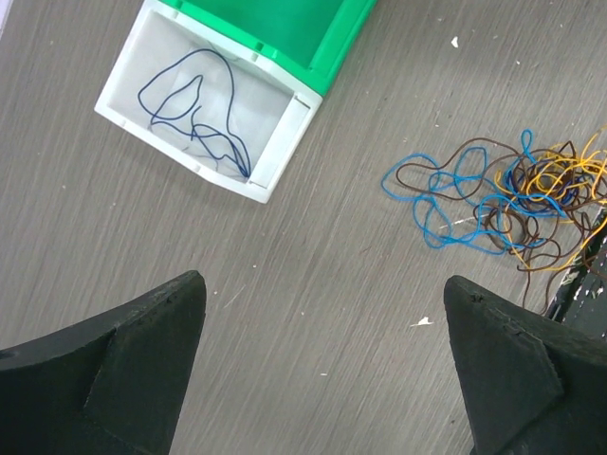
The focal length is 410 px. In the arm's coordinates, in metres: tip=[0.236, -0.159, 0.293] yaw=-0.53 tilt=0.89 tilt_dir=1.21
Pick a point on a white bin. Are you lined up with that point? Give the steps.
White bin: pixel (200, 136)
Spot straight below the gripper: (384, 246)
Offset right in the image ≈ -0.198 m
Offset up in the image ≈ 0.120 m
Image right, in the arm's axes = (cos(yaw), sin(yaw)) = (cos(-0.53), sin(-0.53)) = (0.863, -0.506)
Image up, in the arm's axes = (-sin(yaw), cos(yaw)) = (0.506, 0.863)
Move = offset right * image right + offset up * image up = -0.198 * (0.863, -0.506) + 0.120 * (0.506, 0.863) = (-0.110, 0.204) m
New position = tip + move = (0.236, -0.159) + (-0.110, 0.204) = (0.126, 0.045) m
Length of the move = sqrt((-0.110)^2 + 0.204^2) = 0.232 m
Lined up (within 0.02 m)? 0.232 >= 0.02, so no
